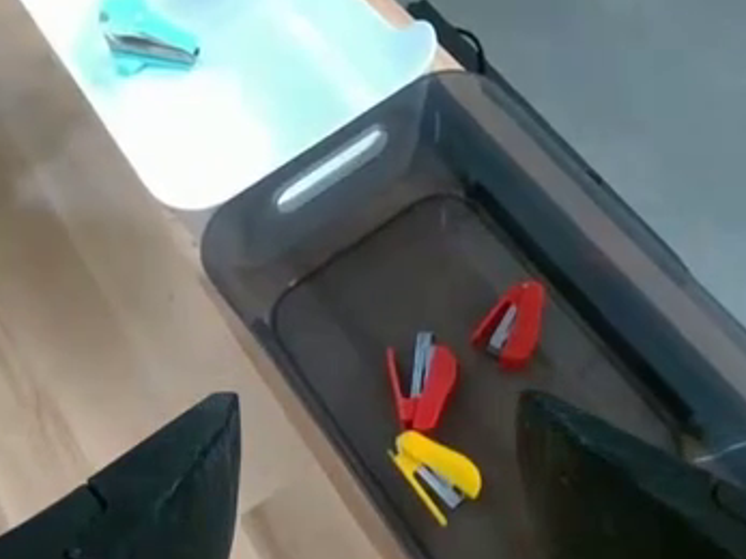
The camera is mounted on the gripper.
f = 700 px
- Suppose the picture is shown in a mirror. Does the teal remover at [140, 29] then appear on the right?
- Yes.
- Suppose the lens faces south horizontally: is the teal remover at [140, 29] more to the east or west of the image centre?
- East.
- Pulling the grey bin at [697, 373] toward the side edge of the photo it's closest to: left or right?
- Right.
